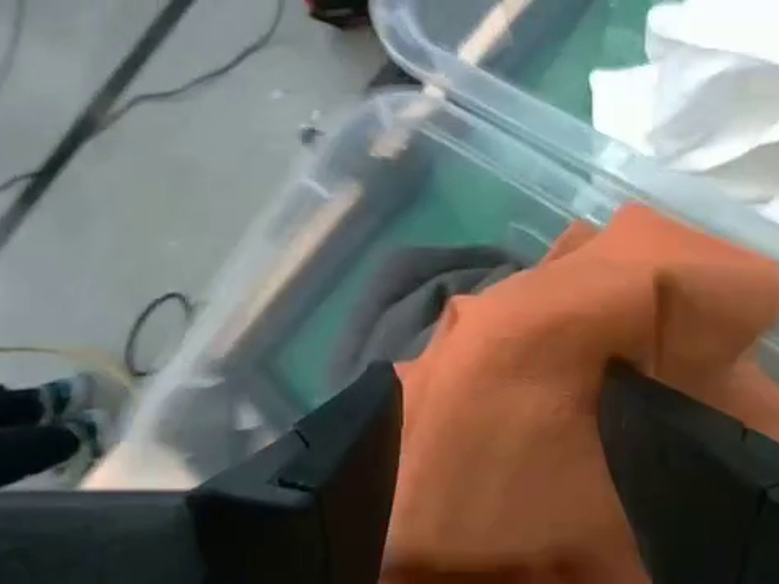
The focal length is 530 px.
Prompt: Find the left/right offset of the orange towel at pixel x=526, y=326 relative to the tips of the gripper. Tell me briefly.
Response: 0.2 inches right, approximately.

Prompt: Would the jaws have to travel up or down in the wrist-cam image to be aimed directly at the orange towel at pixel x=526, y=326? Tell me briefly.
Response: Go up to aim at the orange towel at pixel x=526, y=326.

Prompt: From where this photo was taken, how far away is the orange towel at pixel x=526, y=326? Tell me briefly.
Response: About 4.2 inches from the camera.

